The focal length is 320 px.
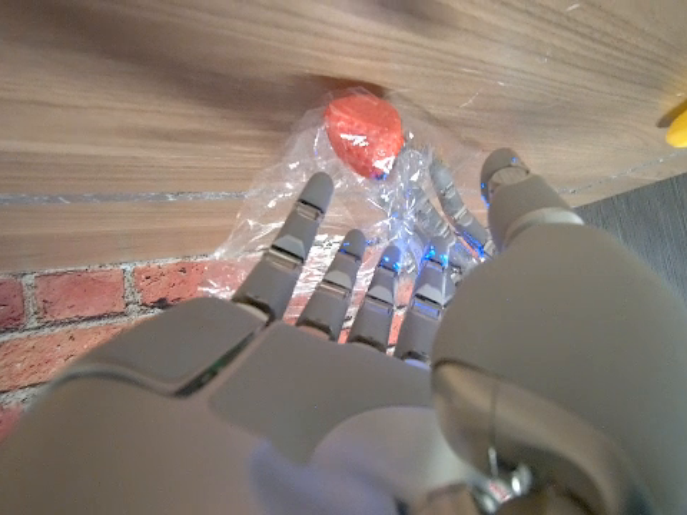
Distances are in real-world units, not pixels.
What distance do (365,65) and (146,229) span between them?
303 millimetres

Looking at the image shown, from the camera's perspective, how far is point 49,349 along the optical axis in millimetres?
458

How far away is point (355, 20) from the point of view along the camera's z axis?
0.13 m

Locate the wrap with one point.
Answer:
[401,193]

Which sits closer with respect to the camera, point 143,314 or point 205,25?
point 205,25

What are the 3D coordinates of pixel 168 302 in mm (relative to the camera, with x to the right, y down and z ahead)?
(-250, 62, 510)

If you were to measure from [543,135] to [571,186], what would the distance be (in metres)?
0.28

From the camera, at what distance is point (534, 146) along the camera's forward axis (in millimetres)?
286

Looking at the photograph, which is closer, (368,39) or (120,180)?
(368,39)

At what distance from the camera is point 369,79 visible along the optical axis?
6.51 inches

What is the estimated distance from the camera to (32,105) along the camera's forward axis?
16.6 centimetres

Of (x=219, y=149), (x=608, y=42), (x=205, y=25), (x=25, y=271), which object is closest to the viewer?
(x=205, y=25)

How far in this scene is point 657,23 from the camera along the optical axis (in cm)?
14.7

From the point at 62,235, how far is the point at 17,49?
0.26m

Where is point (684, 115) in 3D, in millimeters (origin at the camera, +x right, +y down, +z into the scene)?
(314, -122, 251)

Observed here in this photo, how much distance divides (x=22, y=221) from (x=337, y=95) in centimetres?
28.6

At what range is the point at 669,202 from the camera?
48.49 inches

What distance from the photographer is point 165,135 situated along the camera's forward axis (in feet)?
0.66
